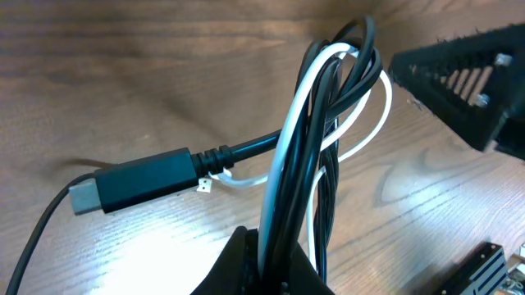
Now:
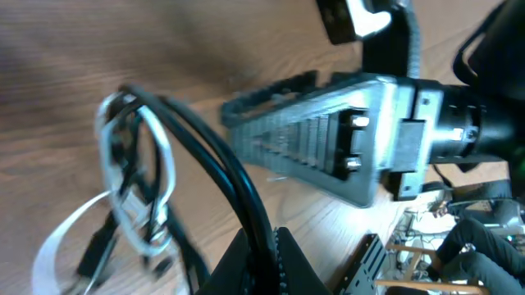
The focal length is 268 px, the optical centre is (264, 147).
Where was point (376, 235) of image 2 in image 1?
[499, 247]
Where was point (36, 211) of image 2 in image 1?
[80, 136]
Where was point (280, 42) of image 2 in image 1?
out of view
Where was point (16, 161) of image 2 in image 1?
[61, 66]
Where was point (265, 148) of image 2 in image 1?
moved
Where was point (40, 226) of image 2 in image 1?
[84, 155]
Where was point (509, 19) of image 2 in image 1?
moved
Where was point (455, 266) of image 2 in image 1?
out of view
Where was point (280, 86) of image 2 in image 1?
moved
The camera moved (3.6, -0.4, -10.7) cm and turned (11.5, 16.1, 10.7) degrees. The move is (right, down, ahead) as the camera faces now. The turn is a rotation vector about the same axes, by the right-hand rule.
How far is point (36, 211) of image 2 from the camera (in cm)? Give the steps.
Match in image 1: (80, 136)
Lens distortion: small
With the camera's turn undone = (80, 136) rotated by (-11.5, -16.1, -10.7) degrees = (-63, 250)
Parallax in x = -63 - 36 = -99 px
Pixels from centre = -63 - 264 = -327 px
Depth = (focal length * move right - pixels from centre * move ahead) / parallax = (268 * 3.6 - (-327) * (-10.7)) / (-99) = (964.8 - 3498.9) / (-99) = -2534.1 / (-99) = 25.6 cm
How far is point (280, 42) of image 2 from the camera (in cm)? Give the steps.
Match in image 1: out of view, so can't triangulate
Depth: about 59.1 cm
